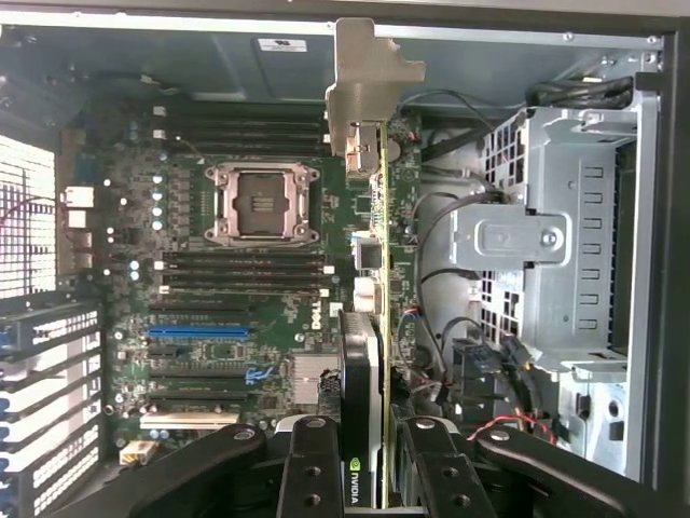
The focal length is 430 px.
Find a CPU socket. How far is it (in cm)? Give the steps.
Position in the image: (262, 202)
Opposite edges: (216, 205), (308, 205)
Span in pixels = 308 − 216 = 92 px
Actual span ≈ 8.3 cm
Depth = focal length × actual span / span in pixels = 430 × 8.3 / 92 = 38.8 cm
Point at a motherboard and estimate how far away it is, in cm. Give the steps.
Position in the image: (233, 256)
Opposite edges: (102, 275), (413, 280)
Span in pixels = √((413 − 102)² + (280 − 275)²) = 311 px
Actual span ≈ 28.2 cm
Depth = focal length × actual span / span in pixels = 430 × 28.2 / 311 = 39.0 cm
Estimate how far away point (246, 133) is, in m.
0.380
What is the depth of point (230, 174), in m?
0.377
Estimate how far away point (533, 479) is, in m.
0.091
